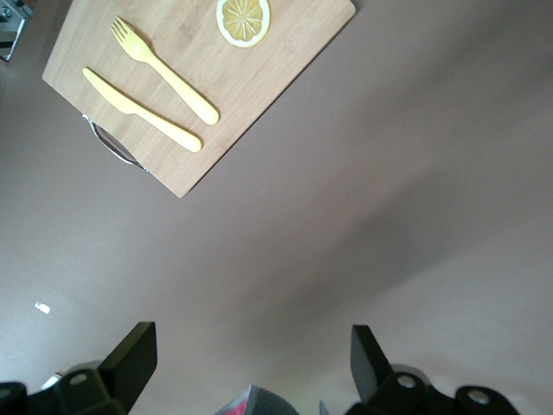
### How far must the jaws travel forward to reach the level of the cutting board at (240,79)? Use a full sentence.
The forward offset of the cutting board at (240,79) from the gripper's fingertips along the approach axis is 24.3 cm.

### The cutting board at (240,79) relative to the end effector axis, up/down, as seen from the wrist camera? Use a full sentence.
The vertical component of the cutting board at (240,79)'s offset from the gripper axis, in the wrist image, is 18.1 cm up.

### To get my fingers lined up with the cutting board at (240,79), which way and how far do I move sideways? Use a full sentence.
The left/right displacement of the cutting board at (240,79) relative to the tool tip is 3.1 cm to the left.

